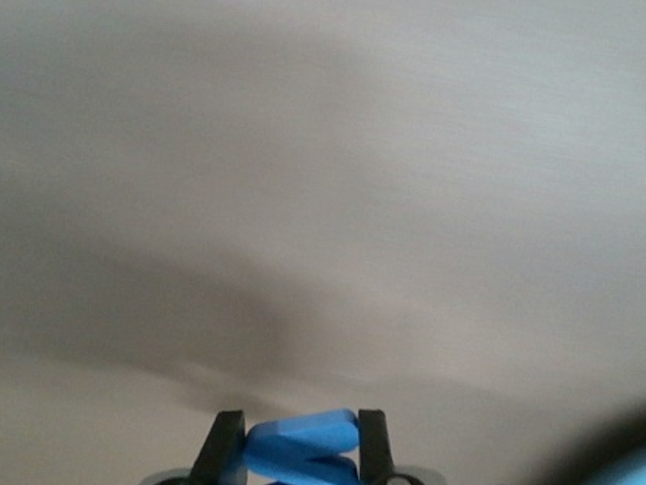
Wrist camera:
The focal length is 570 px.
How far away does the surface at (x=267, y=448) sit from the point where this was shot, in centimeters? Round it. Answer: The surface at (x=267, y=448) sits 15 cm from the camera.
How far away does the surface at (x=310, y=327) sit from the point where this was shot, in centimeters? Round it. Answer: The surface at (x=310, y=327) sits 20 cm from the camera.
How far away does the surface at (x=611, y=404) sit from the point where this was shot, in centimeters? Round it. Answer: The surface at (x=611, y=404) sits 21 cm from the camera.
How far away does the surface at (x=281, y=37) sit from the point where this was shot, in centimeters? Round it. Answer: The surface at (x=281, y=37) sits 17 cm from the camera.
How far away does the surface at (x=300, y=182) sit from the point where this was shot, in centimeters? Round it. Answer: The surface at (x=300, y=182) sits 18 cm from the camera.
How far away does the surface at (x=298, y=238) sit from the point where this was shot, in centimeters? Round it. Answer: The surface at (x=298, y=238) sits 19 cm from the camera.
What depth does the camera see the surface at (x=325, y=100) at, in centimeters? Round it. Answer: The distance between the camera and the surface at (x=325, y=100) comes out to 18 cm.
